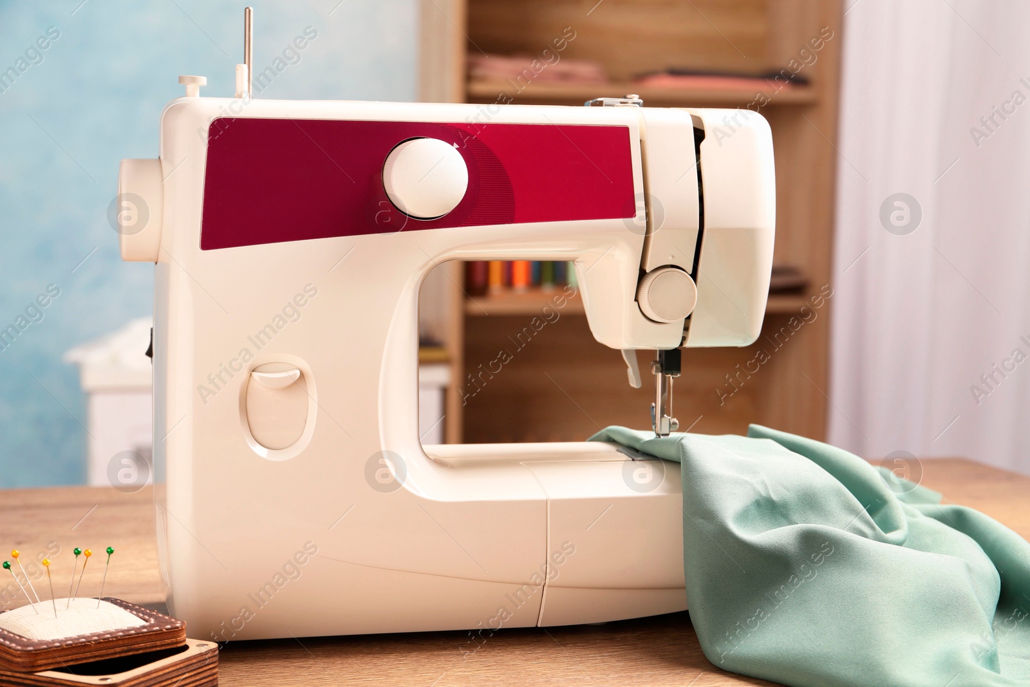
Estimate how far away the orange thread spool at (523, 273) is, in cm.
254.5
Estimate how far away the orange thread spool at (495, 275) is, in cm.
252.7
